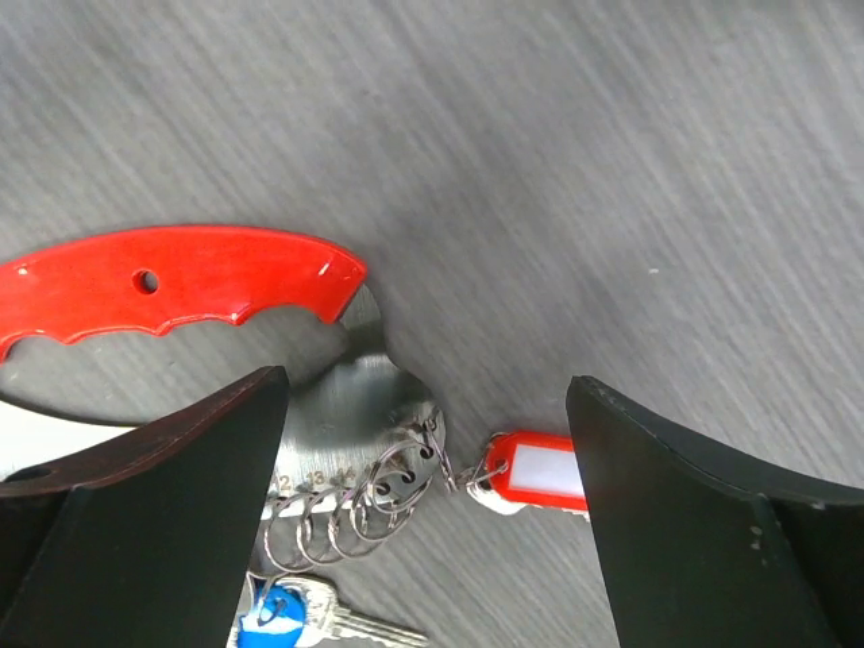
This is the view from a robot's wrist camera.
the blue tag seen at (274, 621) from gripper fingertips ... 92 millimetres
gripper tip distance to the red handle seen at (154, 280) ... 80 millimetres
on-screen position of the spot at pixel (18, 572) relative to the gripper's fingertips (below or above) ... below
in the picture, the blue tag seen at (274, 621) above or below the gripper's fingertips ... below
